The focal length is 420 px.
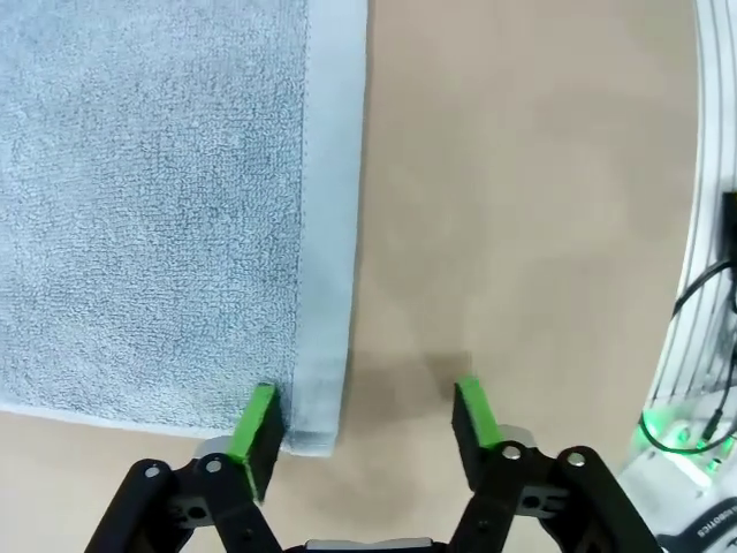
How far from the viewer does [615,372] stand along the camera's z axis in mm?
162

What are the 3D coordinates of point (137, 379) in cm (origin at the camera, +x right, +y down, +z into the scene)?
(-8.9, 3.7, 14.3)

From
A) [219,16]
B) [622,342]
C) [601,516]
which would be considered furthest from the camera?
[622,342]

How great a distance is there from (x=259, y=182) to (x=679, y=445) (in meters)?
0.468

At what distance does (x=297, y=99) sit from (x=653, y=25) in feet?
0.477

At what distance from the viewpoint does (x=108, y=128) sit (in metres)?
0.114

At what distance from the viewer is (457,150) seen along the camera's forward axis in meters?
0.128

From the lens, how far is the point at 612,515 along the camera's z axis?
2.94 inches

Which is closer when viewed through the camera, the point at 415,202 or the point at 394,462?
the point at 415,202

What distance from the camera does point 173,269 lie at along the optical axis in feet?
0.431

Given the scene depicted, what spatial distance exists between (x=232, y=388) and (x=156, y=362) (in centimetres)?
3.1

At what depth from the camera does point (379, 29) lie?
0.114m

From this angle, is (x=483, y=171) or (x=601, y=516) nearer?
(x=601, y=516)

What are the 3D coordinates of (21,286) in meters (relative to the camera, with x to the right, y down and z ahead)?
(-0.139, 0.001, 0.126)

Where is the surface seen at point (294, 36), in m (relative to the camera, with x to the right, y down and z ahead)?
(-0.023, -0.077, 0.112)

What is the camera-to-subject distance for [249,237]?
0.429 ft

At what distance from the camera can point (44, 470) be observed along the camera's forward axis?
154 millimetres

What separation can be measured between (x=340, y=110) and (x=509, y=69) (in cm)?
5.8

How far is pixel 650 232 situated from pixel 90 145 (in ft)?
0.699

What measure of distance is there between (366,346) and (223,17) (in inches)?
4.77

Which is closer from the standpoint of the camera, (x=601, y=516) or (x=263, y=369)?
(x=601, y=516)

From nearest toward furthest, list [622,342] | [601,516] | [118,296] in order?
[601,516]
[118,296]
[622,342]

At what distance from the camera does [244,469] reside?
0.335 ft
